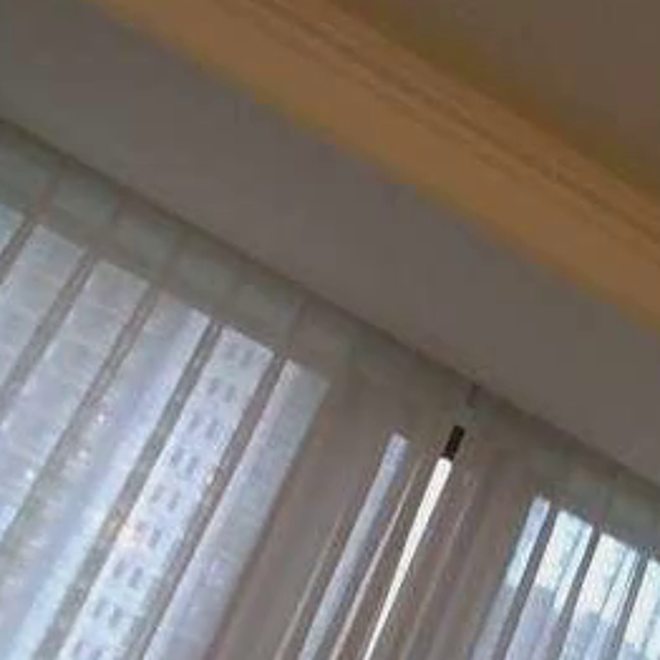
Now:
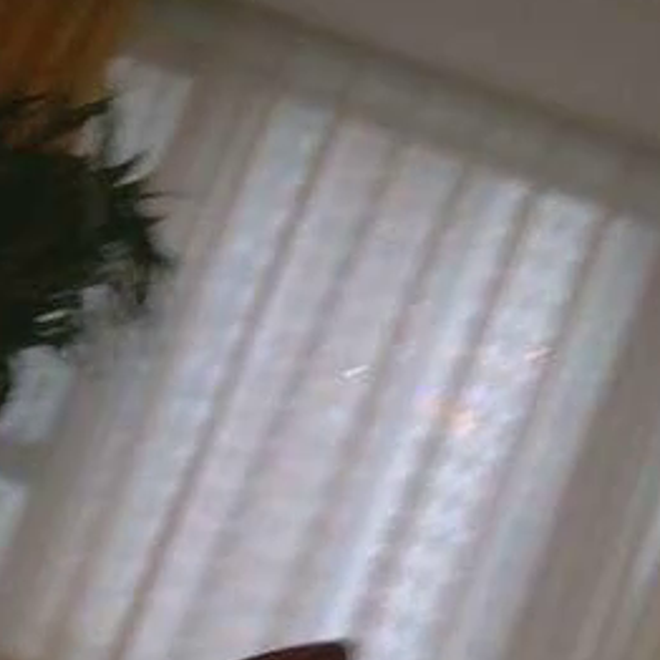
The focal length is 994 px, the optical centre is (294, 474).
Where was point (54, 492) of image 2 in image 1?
out of view
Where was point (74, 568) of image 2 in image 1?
out of view
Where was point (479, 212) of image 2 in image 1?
[166, 336]
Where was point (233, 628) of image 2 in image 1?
out of view
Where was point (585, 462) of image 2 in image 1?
[243, 588]
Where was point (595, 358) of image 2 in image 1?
[260, 489]
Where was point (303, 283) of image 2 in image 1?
out of view
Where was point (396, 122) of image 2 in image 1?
[92, 235]
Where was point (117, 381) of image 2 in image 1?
out of view
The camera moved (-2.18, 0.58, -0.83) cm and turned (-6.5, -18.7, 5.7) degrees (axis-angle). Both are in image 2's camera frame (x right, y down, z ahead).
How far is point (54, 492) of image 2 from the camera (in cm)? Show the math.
In image 1: out of view, so can't triangulate
Depth ≈ 266.1 cm
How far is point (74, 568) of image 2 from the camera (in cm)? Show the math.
In image 1: out of view, so can't triangulate
Depth ≈ 263.6 cm
